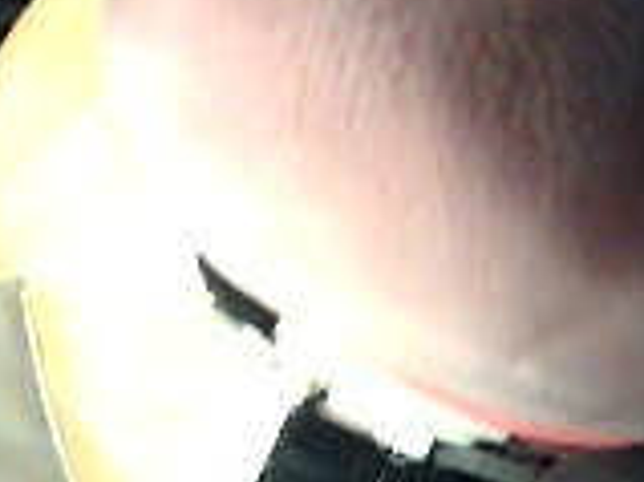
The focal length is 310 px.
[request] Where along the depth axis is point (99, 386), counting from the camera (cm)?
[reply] Approx. 13.1 cm
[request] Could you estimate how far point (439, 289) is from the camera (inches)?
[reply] Approx. 3.5 in
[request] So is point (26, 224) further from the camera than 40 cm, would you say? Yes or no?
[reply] No
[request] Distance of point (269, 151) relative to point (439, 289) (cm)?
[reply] Approx. 6.8 cm
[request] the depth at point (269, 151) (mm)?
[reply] Approx. 105 mm
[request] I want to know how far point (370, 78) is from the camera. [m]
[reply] Approx. 0.096 m
